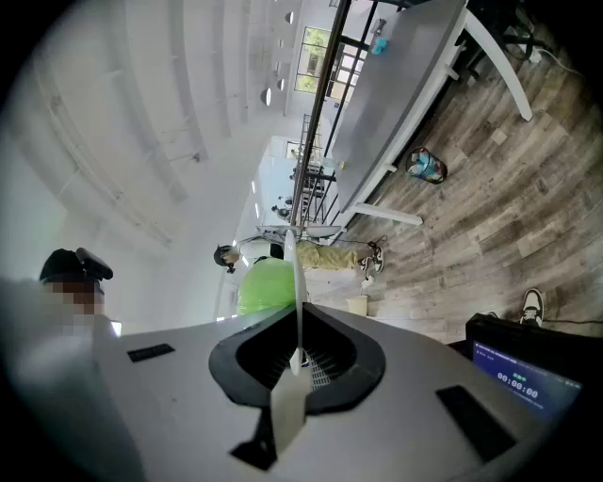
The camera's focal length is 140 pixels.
<question>what is distance between the surface at (268, 123) and the surface at (397, 306)
A) 6.47 meters
B) 3.44 meters
C) 12.17 meters
D) 22.90 meters</question>
<answer>A</answer>
<question>How far away from the viewer does the surface at (397, 306) sit?
A) 1.92 meters
B) 1.02 meters</question>
<answer>B</answer>
<question>How far is the surface at (344, 228) from where the picture was taken?
A) 2.33 meters
B) 0.81 meters
C) 1.15 meters
D) 1.64 meters</question>
<answer>A</answer>
<question>Looking at this photo, would you say the surface at (396, 178) is nearer to the camera than the surface at (280, 162)?
A) No
B) Yes</question>
<answer>B</answer>
<question>The surface at (372, 192) or the surface at (268, 123), which one's closer?
A) the surface at (372, 192)
B) the surface at (268, 123)</question>
<answer>A</answer>
<question>What's the camera's distance to the surface at (298, 125)?
A) 22.44 meters
B) 10.52 meters
C) 2.31 meters
D) 4.93 meters</question>
<answer>D</answer>
